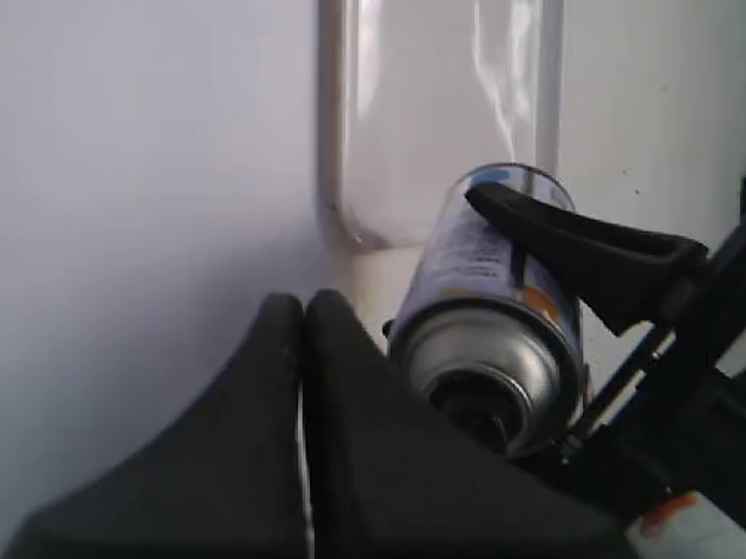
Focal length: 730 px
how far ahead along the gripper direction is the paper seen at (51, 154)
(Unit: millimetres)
147

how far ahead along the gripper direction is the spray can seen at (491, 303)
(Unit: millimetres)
85

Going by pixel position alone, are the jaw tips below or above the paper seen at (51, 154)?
Below.

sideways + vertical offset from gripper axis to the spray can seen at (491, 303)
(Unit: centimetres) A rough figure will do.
right: 5, down: 4

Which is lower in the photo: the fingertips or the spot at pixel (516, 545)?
The spot at pixel (516, 545).

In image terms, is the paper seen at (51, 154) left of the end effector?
Yes.

